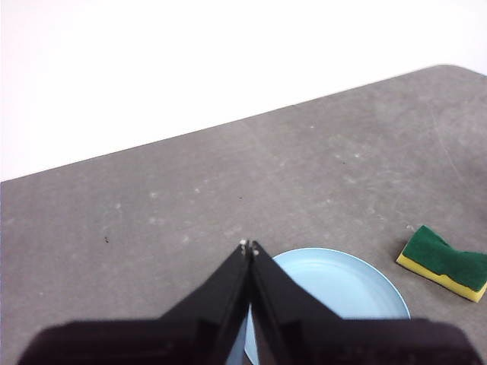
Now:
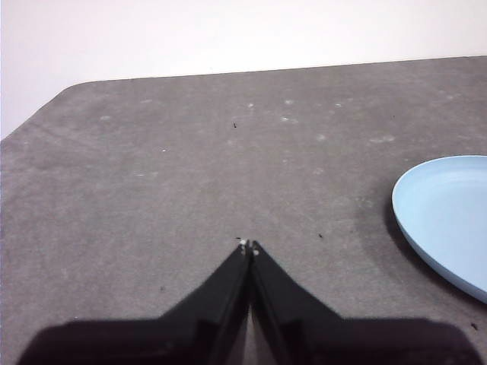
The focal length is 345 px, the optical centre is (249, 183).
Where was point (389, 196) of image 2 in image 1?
hidden
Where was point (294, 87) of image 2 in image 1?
[156, 172]
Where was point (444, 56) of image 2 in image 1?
[277, 108]
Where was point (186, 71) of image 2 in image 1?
[44, 167]
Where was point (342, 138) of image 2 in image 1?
[202, 235]
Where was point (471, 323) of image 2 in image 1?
out of view
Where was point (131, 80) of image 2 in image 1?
out of view
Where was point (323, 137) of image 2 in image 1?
[187, 238]
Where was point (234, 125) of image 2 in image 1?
[106, 240]
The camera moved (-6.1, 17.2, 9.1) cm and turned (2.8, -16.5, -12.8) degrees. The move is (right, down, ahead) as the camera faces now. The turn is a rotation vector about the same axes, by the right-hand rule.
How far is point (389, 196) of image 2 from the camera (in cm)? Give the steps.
Same point in image 1: hidden, so can't triangulate
Depth by eye ≈ 34.9 cm
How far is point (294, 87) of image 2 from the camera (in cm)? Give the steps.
Same point in image 1: (156, 172)
Lens distortion: small
Without the rotation = (156, 172) rotated by (-2.8, 16.5, 12.8) degrees = (259, 180)
Disparity in y = 180 - 87 = 93 px
Pixels from centre = 180 - 183 = -3 px
Depth = (focal length × move down - pixels from centre × move ahead) / disparity = (345 × 17.2 - (-3) × 9.1) / 93 = (5934 - (-27.3)) / 93 = 5961.3 / 93 = 64.1 cm
